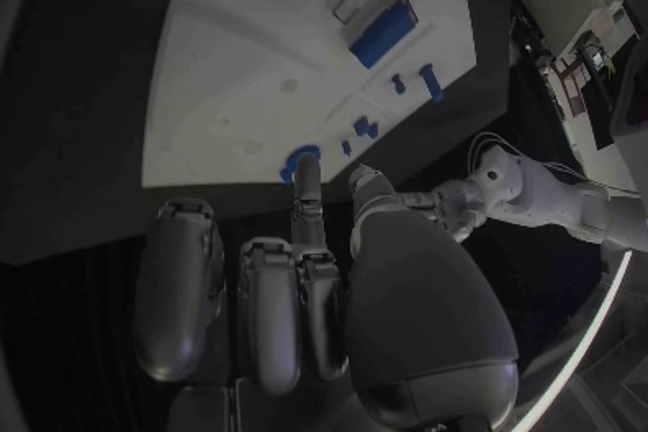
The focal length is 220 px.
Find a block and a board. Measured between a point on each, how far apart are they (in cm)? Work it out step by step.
Block: at (383, 31), depth ≈ 17.4 cm
Board: at (256, 61), depth ≈ 17.9 cm
Difference across the image ≈ 12.3 cm
Depth difference = 17.9 − 17.4 = 0.5 cm
Straight-line distance = √(difference across the image² + depth difference²) = √(12.3² + 0.5²) = 12.3 cm
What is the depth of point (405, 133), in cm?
46.9
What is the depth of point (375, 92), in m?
0.31
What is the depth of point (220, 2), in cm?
11.8
